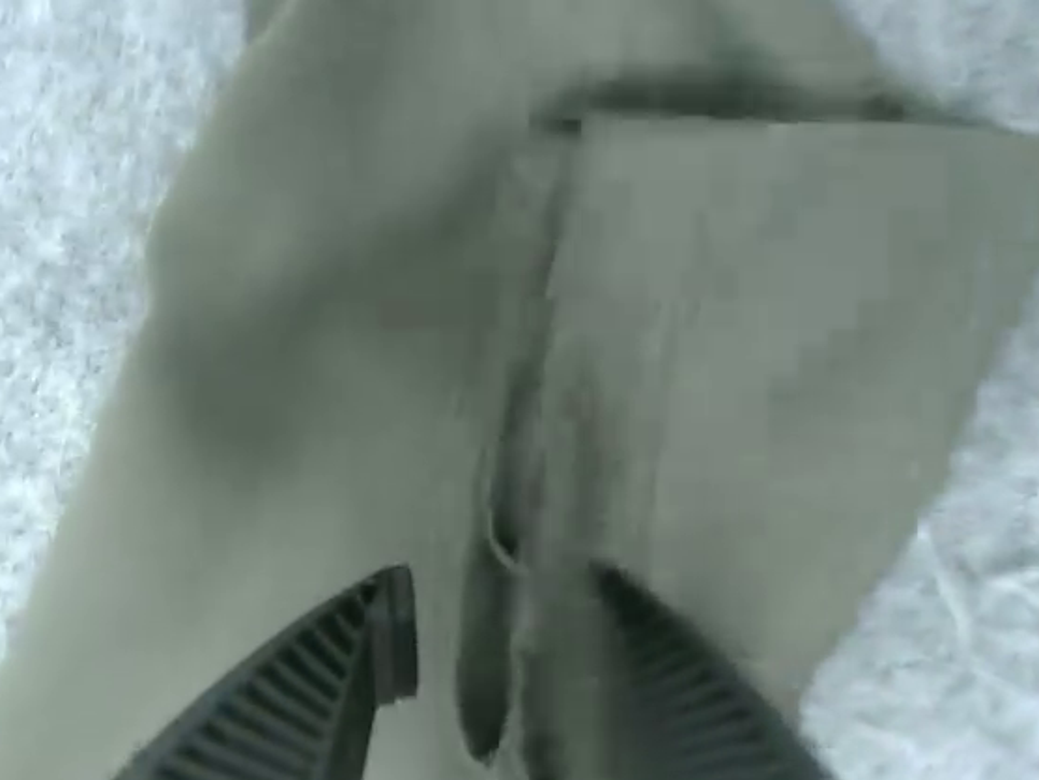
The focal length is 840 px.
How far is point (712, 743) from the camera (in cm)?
9.3
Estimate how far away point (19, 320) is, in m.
0.18
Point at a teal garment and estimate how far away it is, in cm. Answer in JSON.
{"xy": [662, 229], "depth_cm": 13.7}
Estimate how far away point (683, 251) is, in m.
0.14
